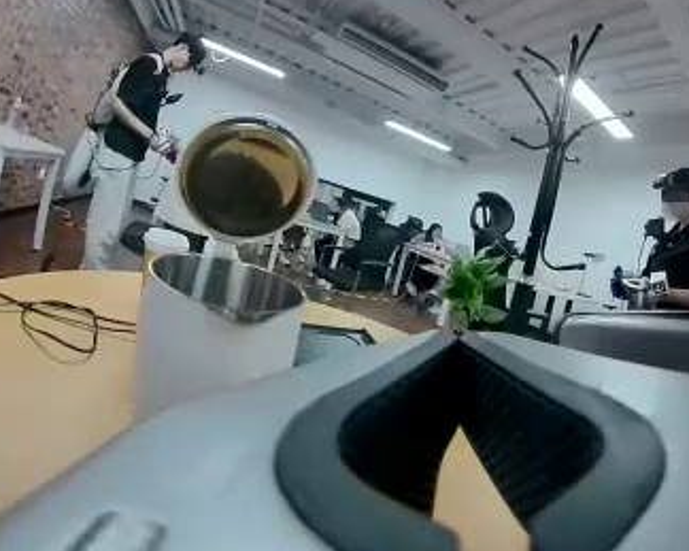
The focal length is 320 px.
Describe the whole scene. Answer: A tilted wide-angle view shows a yellowish tabletop with a white pitcher, a black cable and a grey and black device in the foreground. Behind it is a large room with white walls, a brick wall on the left and long ceiling lights. Several people are standing or sitting near tables, and there is a green plant near the middle.
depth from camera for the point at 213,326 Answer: About 22 cm
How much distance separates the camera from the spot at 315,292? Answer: About 384 cm
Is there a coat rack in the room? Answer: Yes, there is a dark coat rack standing in the room.
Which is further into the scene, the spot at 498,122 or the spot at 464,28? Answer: The spot at 498,122
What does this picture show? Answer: It shows a close-up view over a table with a white metal pitcher and a round container of dark contents, with people in a bright room behind.
